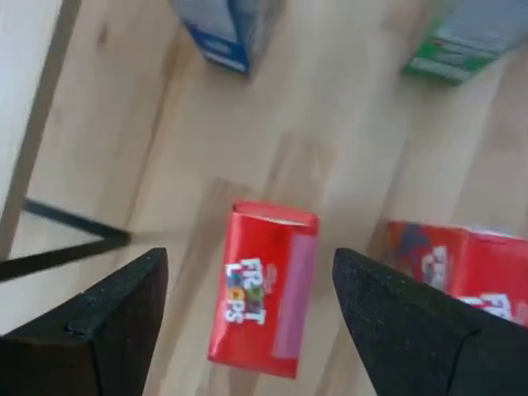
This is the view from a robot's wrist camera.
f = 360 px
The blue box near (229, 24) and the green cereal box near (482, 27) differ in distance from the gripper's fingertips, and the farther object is the green cereal box.
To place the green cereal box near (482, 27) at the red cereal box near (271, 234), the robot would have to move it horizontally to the left in the image.
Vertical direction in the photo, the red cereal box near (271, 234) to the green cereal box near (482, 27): up.
